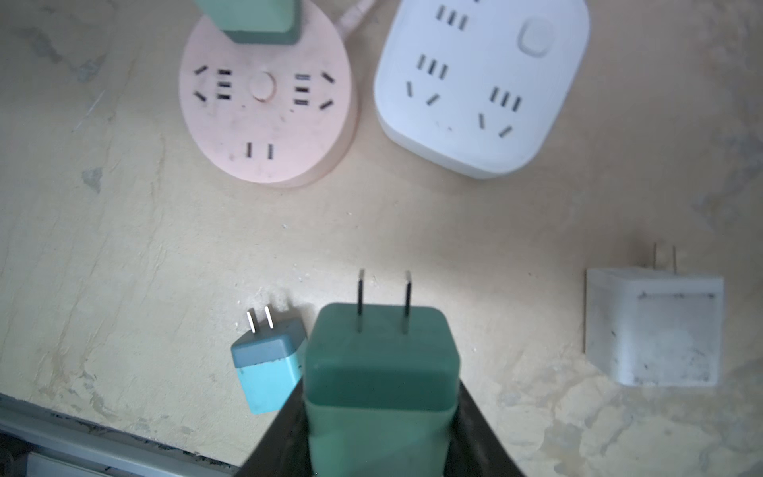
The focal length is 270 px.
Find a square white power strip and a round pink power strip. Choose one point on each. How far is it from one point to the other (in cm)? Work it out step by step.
Square white power strip: at (481, 62), depth ≈ 14.1 cm
Round pink power strip: at (268, 100), depth ≈ 15.2 cm
Offset across the image ≈ 11.6 cm
Depth offset = 15.2 - 14.1 = 1.1 cm
Straight-line distance = √(offset across the image² + depth offset²) = √(11.6² + 1.1²) = 11.7 cm
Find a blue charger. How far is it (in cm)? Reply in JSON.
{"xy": [268, 351], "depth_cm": 16.6}
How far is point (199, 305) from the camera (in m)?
0.196
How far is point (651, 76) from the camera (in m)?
0.163
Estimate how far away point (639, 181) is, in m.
0.168
